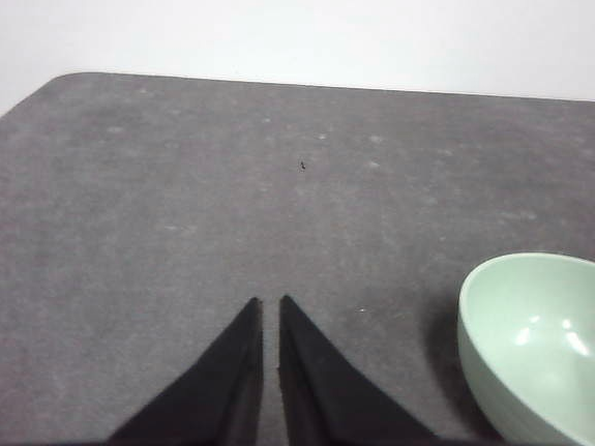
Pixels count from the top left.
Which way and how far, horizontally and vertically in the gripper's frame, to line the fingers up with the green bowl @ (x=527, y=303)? 5.8 inches right, then 3.3 inches down
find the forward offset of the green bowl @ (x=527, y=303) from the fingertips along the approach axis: 5.2 inches
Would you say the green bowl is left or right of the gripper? right
